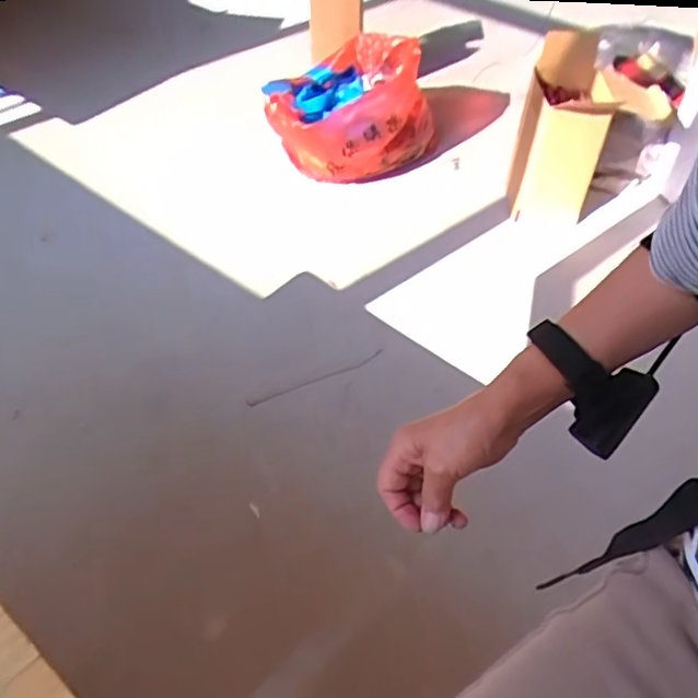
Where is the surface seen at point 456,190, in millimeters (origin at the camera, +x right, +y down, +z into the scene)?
(266, -391, 1558)

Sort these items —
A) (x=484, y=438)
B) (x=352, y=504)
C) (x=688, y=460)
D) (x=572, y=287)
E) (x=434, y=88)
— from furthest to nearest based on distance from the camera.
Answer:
(x=434, y=88), (x=572, y=287), (x=352, y=504), (x=688, y=460), (x=484, y=438)

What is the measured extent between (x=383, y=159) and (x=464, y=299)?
37.3 cm

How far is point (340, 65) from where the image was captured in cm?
146.0

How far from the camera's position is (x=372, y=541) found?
1.110m

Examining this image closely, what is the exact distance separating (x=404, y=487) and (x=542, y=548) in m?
0.507

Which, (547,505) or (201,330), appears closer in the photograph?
(547,505)

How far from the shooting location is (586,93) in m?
1.284

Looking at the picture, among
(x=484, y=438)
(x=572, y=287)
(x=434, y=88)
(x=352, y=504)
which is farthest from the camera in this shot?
(x=434, y=88)

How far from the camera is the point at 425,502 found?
19.62 inches

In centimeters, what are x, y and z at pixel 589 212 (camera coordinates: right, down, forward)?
(53.8, -30.5, 141.2)

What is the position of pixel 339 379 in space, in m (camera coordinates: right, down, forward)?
(-0.017, 0.056, 1.182)

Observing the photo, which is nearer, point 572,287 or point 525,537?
point 525,537

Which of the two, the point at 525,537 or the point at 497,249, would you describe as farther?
the point at 497,249

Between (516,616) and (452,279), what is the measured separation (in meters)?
0.723

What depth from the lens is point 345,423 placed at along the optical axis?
3.786 feet

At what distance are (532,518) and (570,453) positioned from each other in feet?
0.363

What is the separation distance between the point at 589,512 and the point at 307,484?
46.7 centimetres

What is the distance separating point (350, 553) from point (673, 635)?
29.27 inches

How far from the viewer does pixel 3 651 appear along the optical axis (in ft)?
1.341

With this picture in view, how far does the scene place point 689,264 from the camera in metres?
0.370

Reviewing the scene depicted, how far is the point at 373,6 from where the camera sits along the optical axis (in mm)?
1603

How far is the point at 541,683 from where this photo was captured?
414 millimetres
